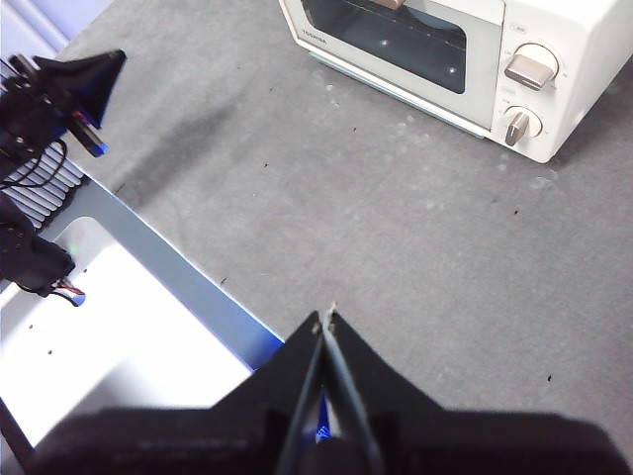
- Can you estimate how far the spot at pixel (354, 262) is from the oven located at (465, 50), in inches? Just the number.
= 9.2
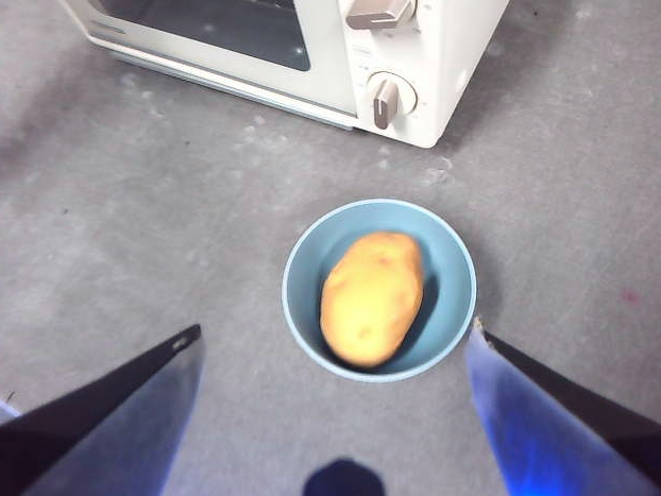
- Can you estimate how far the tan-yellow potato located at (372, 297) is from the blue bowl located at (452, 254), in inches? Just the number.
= 2.5
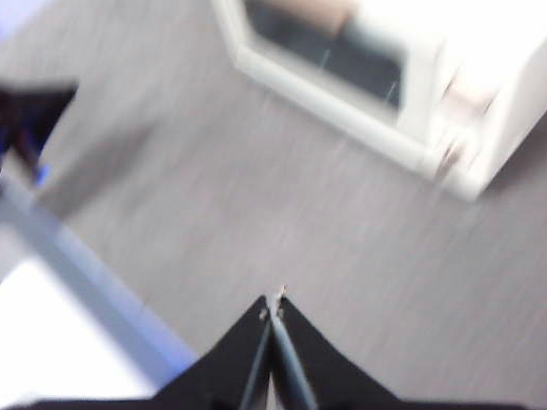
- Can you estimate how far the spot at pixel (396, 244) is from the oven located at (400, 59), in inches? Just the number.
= 7.4
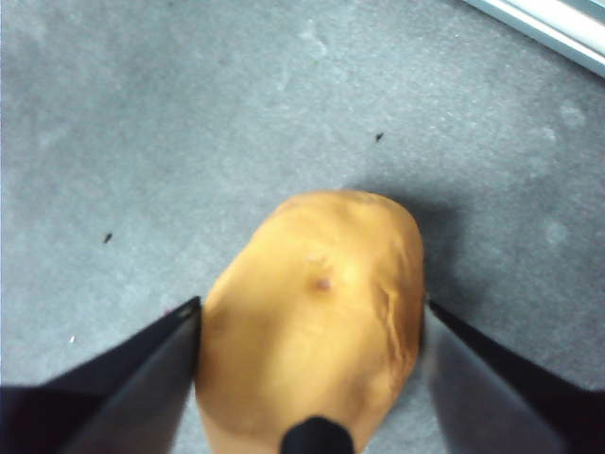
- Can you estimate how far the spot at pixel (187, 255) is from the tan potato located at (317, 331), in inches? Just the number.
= 3.6
